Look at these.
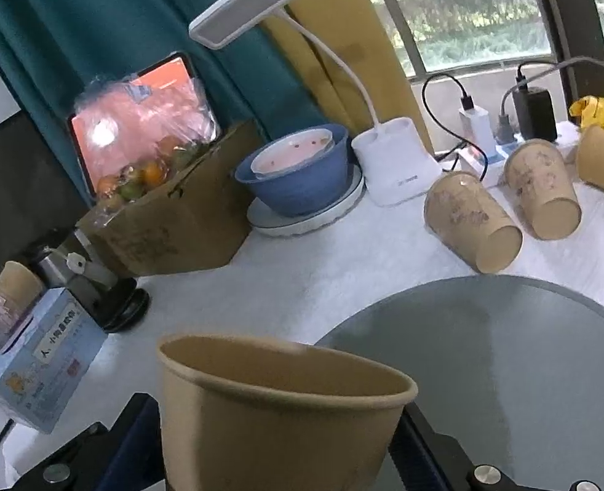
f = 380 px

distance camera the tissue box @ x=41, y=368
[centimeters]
The distance between the camera and the tissue box @ x=41, y=368 comes out to 37.8 centimetres.
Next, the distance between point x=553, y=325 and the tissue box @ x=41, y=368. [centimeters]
The segment joining point x=553, y=325 and the tissue box @ x=41, y=368 has a length of 54.8 centimetres.
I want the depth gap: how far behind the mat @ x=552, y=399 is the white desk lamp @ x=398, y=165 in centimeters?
Along the optical axis, the white desk lamp @ x=398, y=165 is offset behind the mat @ x=552, y=399 by 28.8 centimetres.
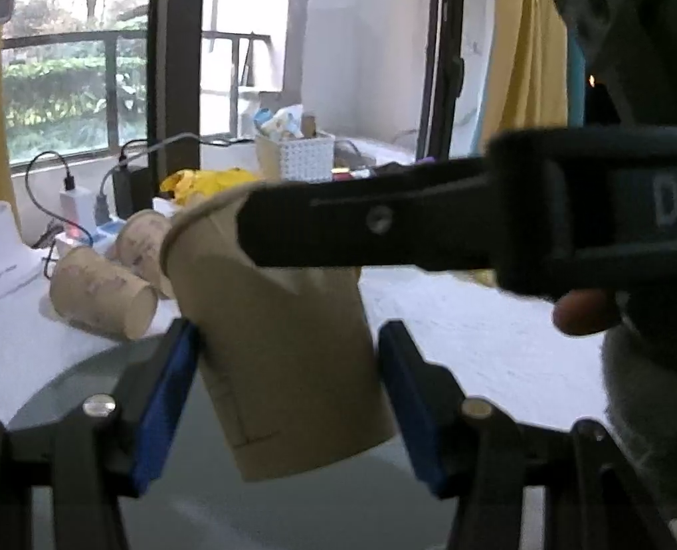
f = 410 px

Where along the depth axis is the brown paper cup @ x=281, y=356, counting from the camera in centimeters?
Relative to the camera, the brown paper cup @ x=281, y=356 sits at a depth of 10.5 centimetres.
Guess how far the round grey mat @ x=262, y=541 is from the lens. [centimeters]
The distance between the camera and the round grey mat @ x=262, y=541 comes out to 18.8 centimetres.
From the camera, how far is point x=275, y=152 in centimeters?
Relative to the camera, point x=275, y=152 sits at a depth of 56.1 centimetres.
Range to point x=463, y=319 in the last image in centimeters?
From where the picture was taken, point x=463, y=319 in the last image is about 40.7 centimetres away.
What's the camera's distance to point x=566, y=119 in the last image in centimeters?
The distance between the lens and point x=566, y=119 in the last image is 100.7 centimetres.
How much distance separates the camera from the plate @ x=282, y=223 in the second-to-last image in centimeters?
The depth at the plate @ x=282, y=223 in the second-to-last image is 51.2 centimetres.
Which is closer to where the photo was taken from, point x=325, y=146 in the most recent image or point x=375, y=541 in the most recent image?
For point x=325, y=146 in the most recent image versus point x=375, y=541 in the most recent image, closer to the camera is point x=375, y=541 in the most recent image.
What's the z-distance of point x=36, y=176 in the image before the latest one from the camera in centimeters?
From where the picture was taken, point x=36, y=176 in the image before the latest one is about 52.3 centimetres away.
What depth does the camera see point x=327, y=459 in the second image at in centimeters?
Along the camera's viewing axis, point x=327, y=459 in the second image is 10.0 centimetres out.
